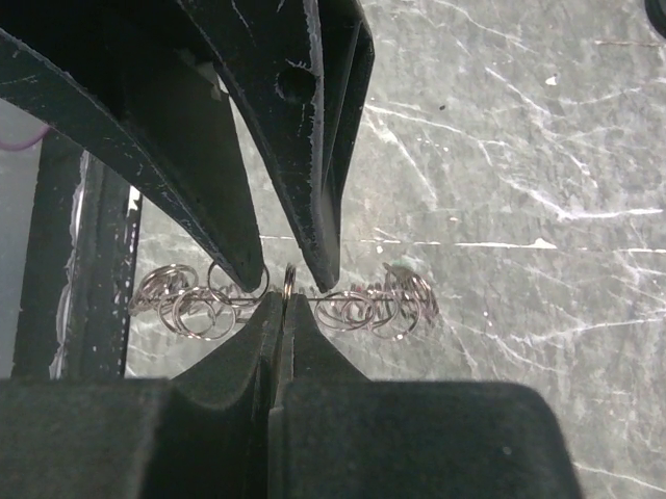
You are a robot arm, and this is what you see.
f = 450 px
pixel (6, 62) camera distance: 3.0in.
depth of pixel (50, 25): 3.1in.
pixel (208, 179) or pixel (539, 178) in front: Pixel (208, 179).
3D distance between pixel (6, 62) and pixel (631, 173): 21.5in.
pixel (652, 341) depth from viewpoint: 17.9in.
